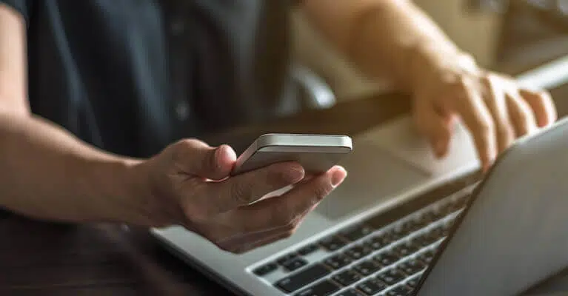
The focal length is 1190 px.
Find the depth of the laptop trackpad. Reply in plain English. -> Along the camera's viewing axis, the laptop trackpad is 93.2 cm out.
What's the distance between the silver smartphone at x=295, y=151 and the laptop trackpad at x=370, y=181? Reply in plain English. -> The distance from the silver smartphone at x=295, y=151 to the laptop trackpad at x=370, y=181 is 27.0 cm.
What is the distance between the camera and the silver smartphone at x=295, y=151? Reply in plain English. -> Measured from the camera, the silver smartphone at x=295, y=151 is 67.0 cm away.
